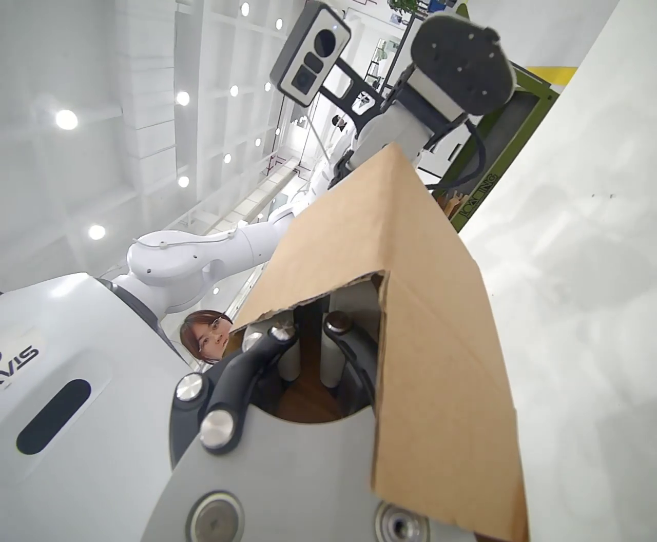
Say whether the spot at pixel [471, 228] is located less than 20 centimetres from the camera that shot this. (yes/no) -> no
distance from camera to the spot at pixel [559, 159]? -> 32.0 centimetres
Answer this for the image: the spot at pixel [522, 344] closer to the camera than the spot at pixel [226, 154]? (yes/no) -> yes
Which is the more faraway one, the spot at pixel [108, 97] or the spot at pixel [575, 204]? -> the spot at pixel [108, 97]
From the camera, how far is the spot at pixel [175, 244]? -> 40.8 centimetres
